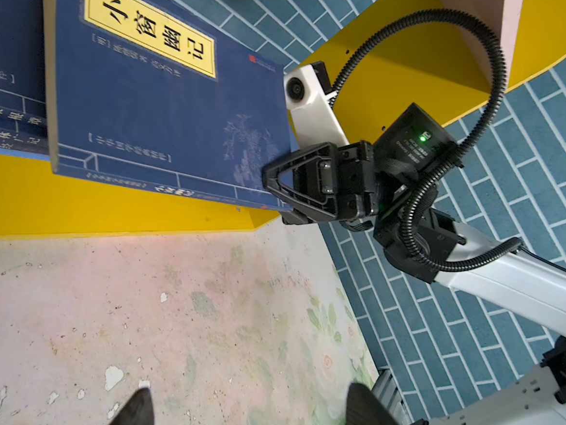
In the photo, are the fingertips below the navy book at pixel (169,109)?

yes

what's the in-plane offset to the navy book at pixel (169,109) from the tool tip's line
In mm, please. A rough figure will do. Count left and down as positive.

(+48, -48)

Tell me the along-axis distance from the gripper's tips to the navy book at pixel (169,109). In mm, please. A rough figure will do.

150

